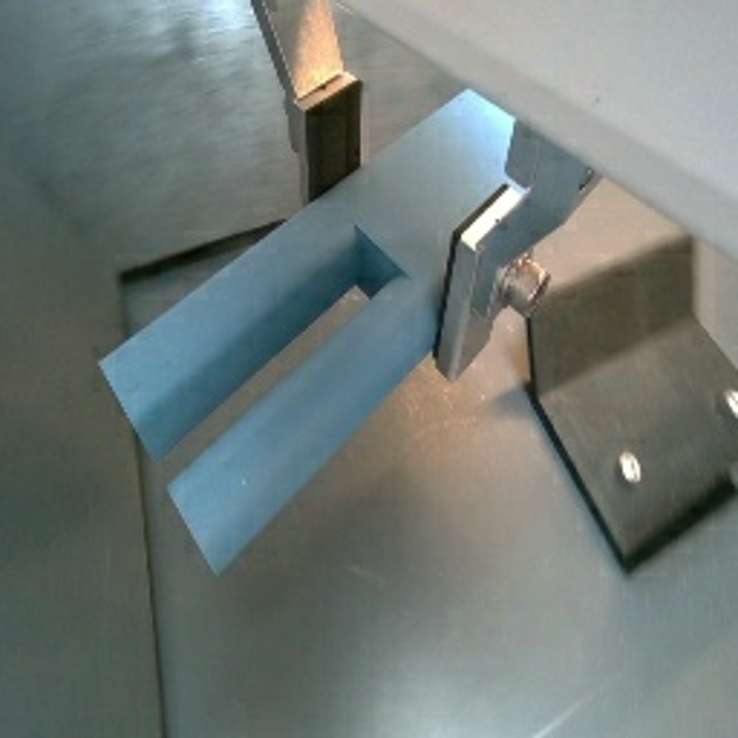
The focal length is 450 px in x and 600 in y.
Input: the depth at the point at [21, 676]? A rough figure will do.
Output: 15 cm.
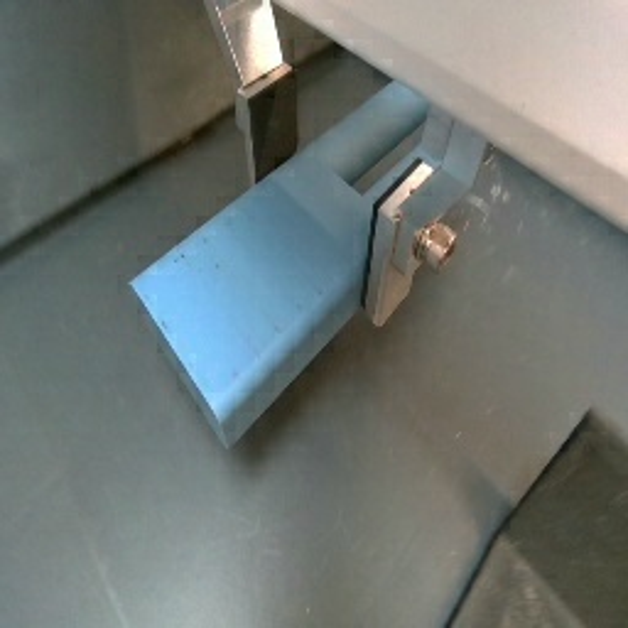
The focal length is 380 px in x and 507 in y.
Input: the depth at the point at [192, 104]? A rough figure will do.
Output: 22 cm.
